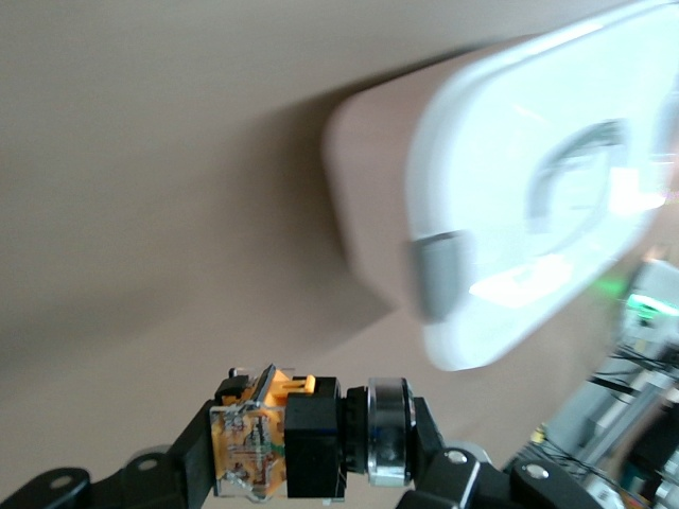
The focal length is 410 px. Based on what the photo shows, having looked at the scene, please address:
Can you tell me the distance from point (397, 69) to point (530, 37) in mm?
140

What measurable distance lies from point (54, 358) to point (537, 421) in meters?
0.943

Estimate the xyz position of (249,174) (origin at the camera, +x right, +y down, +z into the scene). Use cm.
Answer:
(-7.5, -6.8, 33.2)

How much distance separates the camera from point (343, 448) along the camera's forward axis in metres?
0.130

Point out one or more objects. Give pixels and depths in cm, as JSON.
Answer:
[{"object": "orange switch", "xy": [277, 443], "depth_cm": 12.9}]

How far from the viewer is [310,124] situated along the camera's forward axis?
1.138 feet

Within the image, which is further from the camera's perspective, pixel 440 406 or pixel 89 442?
pixel 440 406

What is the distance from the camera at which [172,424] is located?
0.368 metres

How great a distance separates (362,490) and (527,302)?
39.9 cm

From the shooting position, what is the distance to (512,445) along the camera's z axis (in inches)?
34.63

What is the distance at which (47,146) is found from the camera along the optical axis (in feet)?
0.820

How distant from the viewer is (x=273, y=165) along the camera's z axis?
0.341 metres

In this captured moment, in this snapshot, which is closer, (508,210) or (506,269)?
(508,210)

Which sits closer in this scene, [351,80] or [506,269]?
[506,269]

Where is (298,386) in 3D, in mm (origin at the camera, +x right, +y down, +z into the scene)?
(-15, 43, 139)

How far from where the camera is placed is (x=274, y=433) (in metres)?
0.128

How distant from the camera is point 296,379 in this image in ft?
0.477

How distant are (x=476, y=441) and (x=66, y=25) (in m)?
0.820
